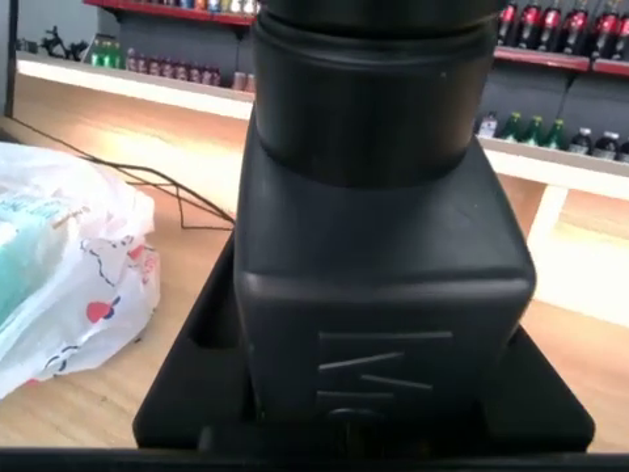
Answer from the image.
Input: Give me the difference in range between pixel (535, 209) and pixel (19, 249), the first being farther. Roughly is fine. Reply in plain English.
Output: Something like 7 cm.
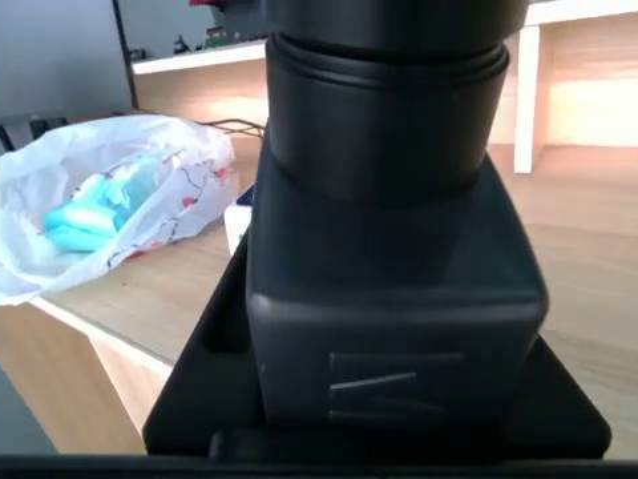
Input: Give me the difference in range between pixel (72, 434) and the bottle seen at (388, 266), the first being farther. Roughly is fine. Reply in plain English.
Output: Something like 116 cm.
